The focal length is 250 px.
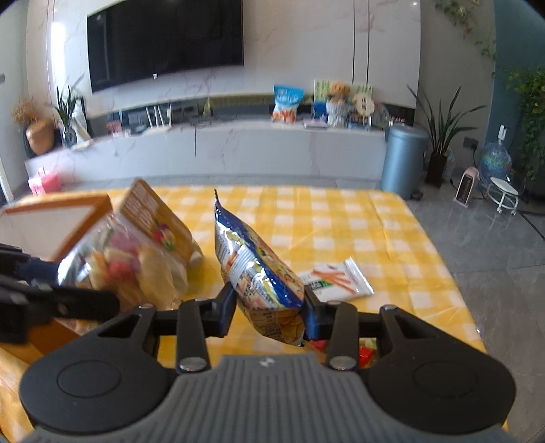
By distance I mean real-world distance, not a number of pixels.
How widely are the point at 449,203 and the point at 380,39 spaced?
113.2 centimetres

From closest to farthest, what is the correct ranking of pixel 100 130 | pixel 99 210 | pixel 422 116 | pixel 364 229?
pixel 99 210, pixel 364 229, pixel 422 116, pixel 100 130

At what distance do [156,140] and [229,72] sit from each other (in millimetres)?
644

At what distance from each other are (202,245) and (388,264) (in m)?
0.26

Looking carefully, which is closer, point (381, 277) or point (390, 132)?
point (381, 277)

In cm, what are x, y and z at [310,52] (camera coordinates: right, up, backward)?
(26.5, 110.5, -130.4)

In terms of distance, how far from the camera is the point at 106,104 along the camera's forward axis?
1526 mm

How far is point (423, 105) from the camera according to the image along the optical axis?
54.07 inches

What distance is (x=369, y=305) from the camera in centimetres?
26.1

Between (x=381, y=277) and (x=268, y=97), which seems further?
(x=268, y=97)

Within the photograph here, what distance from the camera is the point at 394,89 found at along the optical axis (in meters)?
1.37

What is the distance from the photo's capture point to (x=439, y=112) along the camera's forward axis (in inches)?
51.45

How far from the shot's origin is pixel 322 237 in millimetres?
366

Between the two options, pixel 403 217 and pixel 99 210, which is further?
pixel 403 217

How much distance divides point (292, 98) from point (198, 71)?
0.66 meters

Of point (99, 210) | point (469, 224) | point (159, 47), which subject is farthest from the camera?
point (159, 47)

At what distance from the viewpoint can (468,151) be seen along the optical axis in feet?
4.91

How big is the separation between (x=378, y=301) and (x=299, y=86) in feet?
5.08

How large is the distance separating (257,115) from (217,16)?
741 mm

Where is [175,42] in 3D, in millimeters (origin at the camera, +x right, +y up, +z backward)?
(-580, 1175, -1213)

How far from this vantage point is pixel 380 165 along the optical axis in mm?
1444

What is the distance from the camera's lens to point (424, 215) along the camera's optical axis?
3.787ft

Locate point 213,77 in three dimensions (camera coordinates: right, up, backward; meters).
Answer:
(-0.360, 0.996, -1.438)
